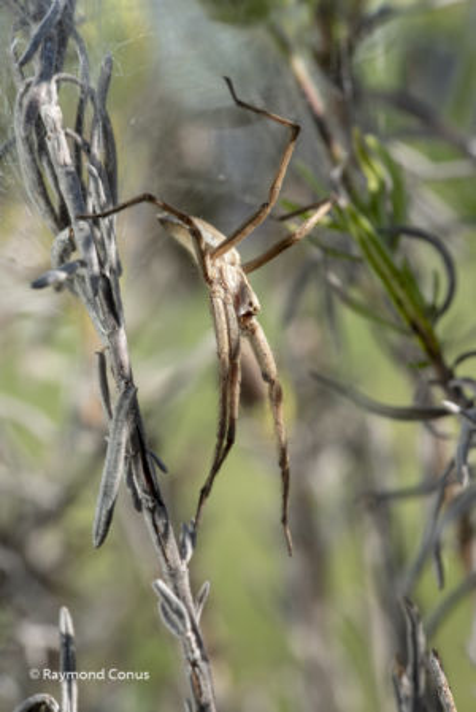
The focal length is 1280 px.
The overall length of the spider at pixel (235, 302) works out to 4 centimetres.
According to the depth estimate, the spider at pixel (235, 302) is 12 centimetres from the camera.
